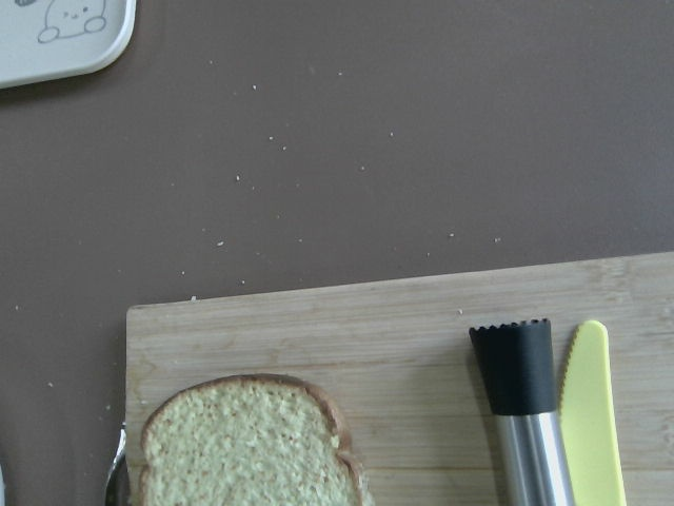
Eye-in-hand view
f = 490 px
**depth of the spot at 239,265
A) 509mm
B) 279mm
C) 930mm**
B

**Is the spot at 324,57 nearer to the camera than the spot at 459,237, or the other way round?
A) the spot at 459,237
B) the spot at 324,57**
A

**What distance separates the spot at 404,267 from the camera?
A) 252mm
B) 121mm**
A

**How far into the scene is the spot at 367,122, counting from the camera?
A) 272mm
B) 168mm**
A

